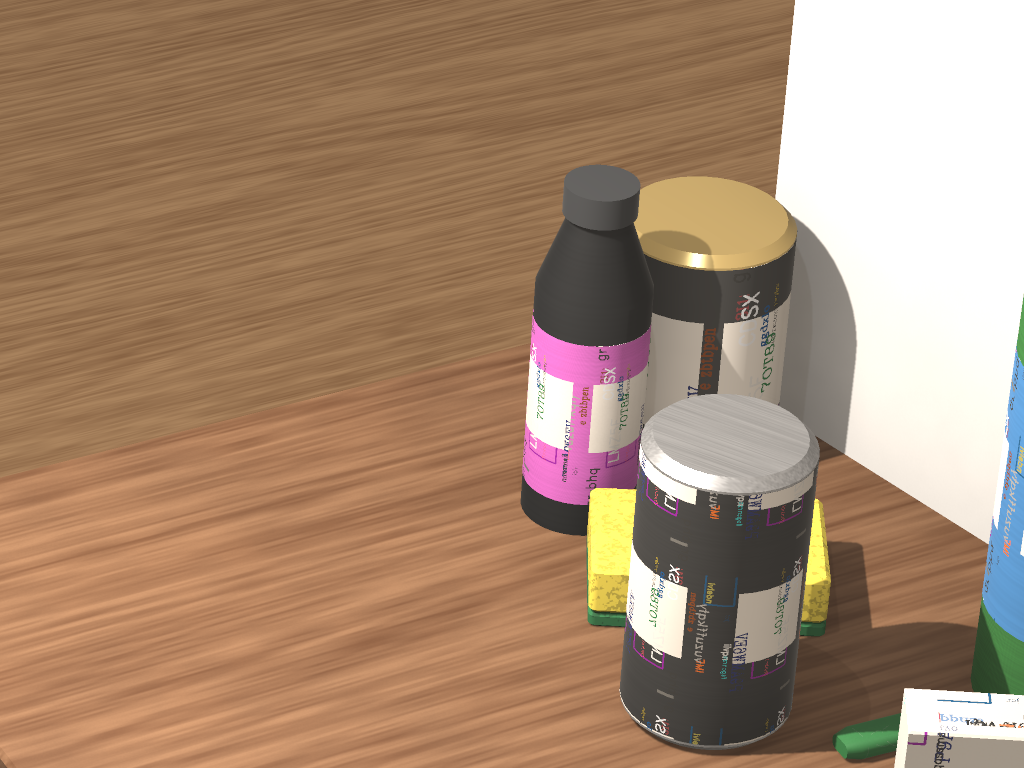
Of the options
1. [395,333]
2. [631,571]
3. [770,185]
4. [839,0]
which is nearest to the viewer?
[631,571]

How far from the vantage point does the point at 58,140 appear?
3.383m

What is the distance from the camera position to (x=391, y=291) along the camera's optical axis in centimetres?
320.2

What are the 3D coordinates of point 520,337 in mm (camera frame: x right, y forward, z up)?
(7, 3153, 36)

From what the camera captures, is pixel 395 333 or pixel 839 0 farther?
pixel 395 333

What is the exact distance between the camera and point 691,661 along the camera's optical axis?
1525mm

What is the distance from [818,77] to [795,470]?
23.9 centimetres

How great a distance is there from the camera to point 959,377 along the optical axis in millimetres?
1664

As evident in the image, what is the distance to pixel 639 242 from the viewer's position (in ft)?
5.332

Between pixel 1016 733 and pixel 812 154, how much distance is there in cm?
32.9

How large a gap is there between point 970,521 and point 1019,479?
16.0cm

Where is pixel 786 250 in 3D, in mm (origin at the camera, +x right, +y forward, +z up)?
(111, 1664, 54)

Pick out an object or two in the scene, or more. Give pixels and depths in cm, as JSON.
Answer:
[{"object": "can", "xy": [718, 570], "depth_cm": 150.3}]

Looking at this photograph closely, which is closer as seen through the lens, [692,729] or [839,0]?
[692,729]

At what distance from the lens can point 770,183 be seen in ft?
11.112

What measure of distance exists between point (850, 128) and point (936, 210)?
0.053 meters

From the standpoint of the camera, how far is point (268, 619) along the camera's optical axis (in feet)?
5.272

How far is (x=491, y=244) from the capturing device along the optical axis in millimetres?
3274
